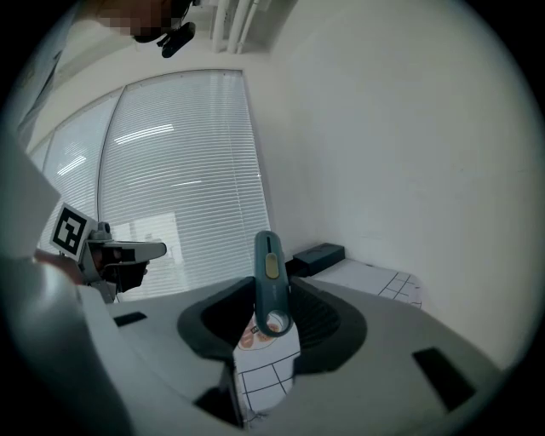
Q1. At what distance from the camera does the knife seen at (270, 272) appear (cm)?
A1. Approximately 10.7 cm.

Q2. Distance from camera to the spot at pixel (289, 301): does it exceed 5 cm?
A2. Yes.

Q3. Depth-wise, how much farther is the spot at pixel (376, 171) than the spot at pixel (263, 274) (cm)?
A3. Approximately 28.2 cm.

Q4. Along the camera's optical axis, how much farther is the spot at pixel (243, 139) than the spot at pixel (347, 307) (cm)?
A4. Approximately 67.9 cm.

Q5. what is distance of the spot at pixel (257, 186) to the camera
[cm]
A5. Approximately 75.3 cm.

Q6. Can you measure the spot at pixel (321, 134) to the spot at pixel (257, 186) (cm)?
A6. Approximately 46.0 cm.

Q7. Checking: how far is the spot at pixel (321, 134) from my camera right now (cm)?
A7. Approximately 58.9 cm.

